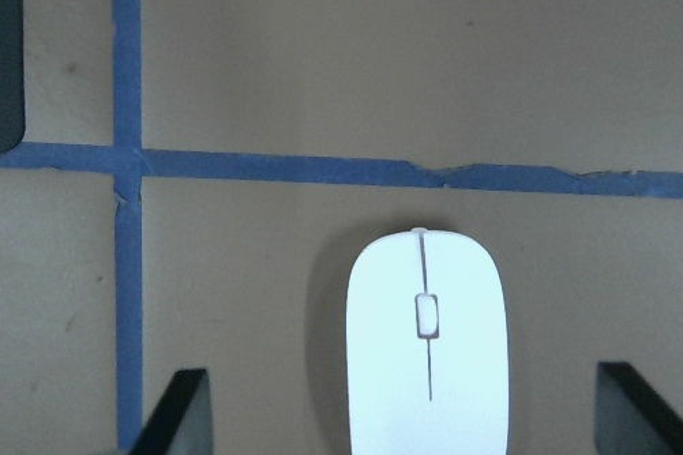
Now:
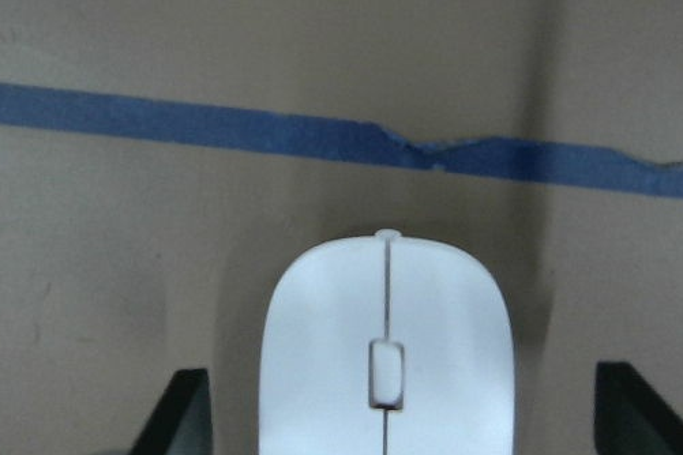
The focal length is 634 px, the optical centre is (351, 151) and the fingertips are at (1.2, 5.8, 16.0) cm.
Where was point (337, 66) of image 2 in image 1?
[381, 126]
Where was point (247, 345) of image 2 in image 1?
[329, 311]
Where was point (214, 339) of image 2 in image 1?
[306, 311]
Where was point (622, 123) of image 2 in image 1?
[555, 150]
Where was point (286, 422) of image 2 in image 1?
[365, 353]
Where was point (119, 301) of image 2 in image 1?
[240, 291]
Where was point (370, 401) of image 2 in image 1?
[418, 334]
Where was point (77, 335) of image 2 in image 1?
[210, 317]
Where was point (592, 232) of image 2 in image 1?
[544, 221]
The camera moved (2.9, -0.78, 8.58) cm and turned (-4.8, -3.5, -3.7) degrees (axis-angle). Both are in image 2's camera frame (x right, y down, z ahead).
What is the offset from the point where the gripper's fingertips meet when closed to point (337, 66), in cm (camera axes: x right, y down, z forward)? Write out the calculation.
Same point in image 1: (381, 126)
Lens distortion: small
With the camera's turn undone = (381, 126) rotated by (4.8, 3.5, 3.7) degrees = (424, 76)
Shift in x = 424 - 337 = 87 px
Pixels from centre = 424 - 351 = 73 px
Depth = (focal length · move right - pixels from centre · move ahead) / shift = (634 · 2.9 - 73 · 8.58) / 87 = (1838.6 - 626.34) / 87 = 1212.26 / 87 = 13.9 cm
Right of the camera = (x - centre x) · depth / focal length = (337 - 351) · 13.9 / 634 = -0.3 cm
Down from the camera = (y - centre y) · depth / focal length = (66 - 151) · 13.9 / 634 = -1.9 cm
Offset = (right, down, depth) - fingertips = (-0.3, -1.9, 13.9) - (1.2, 5.8, 16.0) = (-1.5, -7.7, -2.1) cm
If I closed now, would that point be between the fingertips? no
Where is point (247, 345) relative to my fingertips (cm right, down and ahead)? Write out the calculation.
Same point in image 1: (329, 311)
Lens distortion: small
With the camera's turn undone = (329, 311) rotated by (4.8, 3.5, 3.7) degrees = (359, 255)
Shift in x = 359 - 247 = 112 px
Pixels from centre = 359 - 351 = 8 px
Depth = (focal length · move right - pixels from centre · move ahead) / shift = (634 · 2.9 - 8 · 8.58) / 112 = (1838.6 - 68.64) / 112 = 1769.96 / 112 = 15.8 cm
Right of the camera = (x - centre x) · depth / focal length = (247 - 351) · 15.8 / 634 = -2.6 cm
Down from the camera = (y - centre y) · depth / focal length = (345 - 151) · 15.8 / 634 = 4.8 cm
Offset = (right, down, depth) - fingertips = (-2.6, 4.8, 15.8) - (1.2, 5.8, 16.0) = (-3.8, -1.0, -0.2) cm
If I closed now, would that point be between the fingertips? maybe
